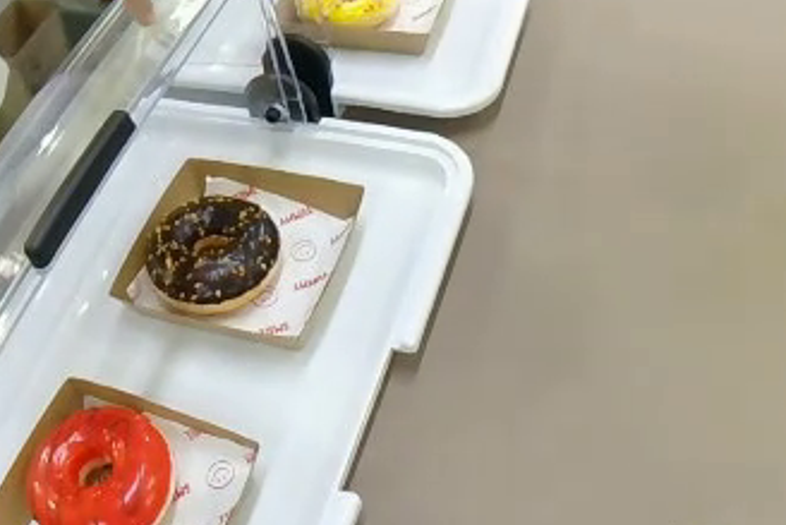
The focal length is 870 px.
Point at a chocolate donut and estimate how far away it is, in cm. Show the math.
Position in the image: (214, 248)
Edges: (147, 250), (279, 250)
Size in pixels = 279 - 147 = 132 px
Real size ~ 9.2 cm
Distance = focal length * real size / size in pixels = 870 * 9.2 / 132 = 60.6 cm
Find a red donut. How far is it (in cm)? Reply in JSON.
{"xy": [99, 475], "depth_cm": 50.2}
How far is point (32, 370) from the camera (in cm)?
57.8
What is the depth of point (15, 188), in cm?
42.6
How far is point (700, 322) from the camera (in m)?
0.54
